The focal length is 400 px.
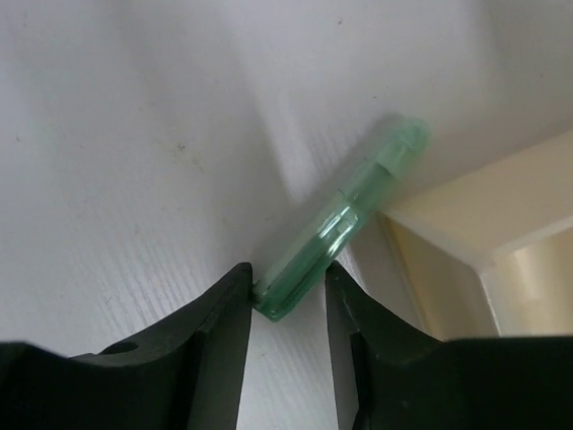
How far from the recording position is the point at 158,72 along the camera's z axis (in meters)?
0.139

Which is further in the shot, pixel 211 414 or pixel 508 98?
pixel 508 98

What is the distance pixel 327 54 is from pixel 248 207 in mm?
61

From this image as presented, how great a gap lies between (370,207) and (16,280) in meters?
0.132

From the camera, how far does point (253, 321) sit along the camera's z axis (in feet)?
0.513

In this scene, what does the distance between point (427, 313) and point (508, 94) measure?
89 mm

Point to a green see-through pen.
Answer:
[337,225]

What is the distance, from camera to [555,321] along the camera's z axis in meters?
0.164

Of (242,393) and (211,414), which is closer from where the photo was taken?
(211,414)

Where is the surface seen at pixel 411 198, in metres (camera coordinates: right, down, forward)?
(0.047, -0.006, 0.148)

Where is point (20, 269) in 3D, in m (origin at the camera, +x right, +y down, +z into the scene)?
(-0.097, 0.020, 0.149)

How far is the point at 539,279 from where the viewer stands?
160 millimetres

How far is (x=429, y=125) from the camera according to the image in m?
0.146

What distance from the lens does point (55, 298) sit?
15.1cm

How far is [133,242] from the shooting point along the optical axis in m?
0.149

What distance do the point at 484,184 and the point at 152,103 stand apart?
0.376 ft

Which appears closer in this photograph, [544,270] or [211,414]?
[211,414]

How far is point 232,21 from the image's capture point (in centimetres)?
13.7
